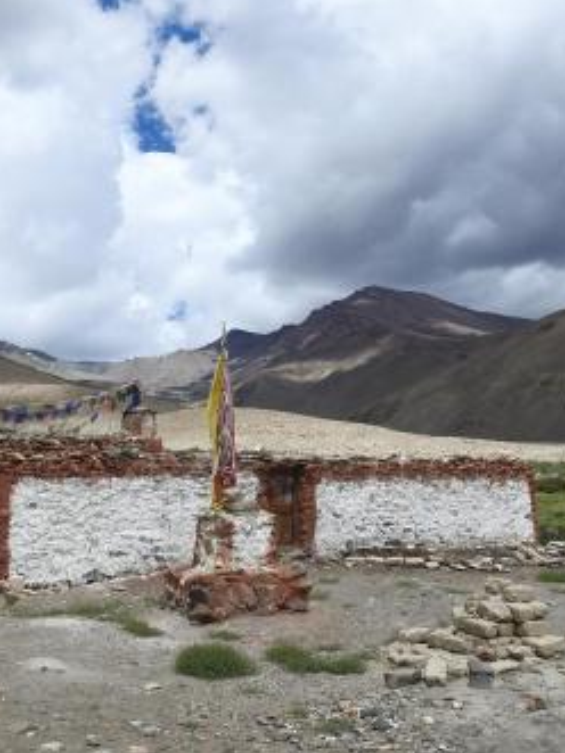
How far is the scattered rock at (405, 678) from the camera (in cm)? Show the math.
Opposite edges: (384, 679), (422, 673)
Actual size ~ 38.6 cm
Size in the image = sqrt((422 - 384)**2 + (679 - 673)**2) = 38 px
Focal length ~ 940 px
Depth = focal length * actual size / size in the image = 940 * 38.6 / 38 = 954.8 cm
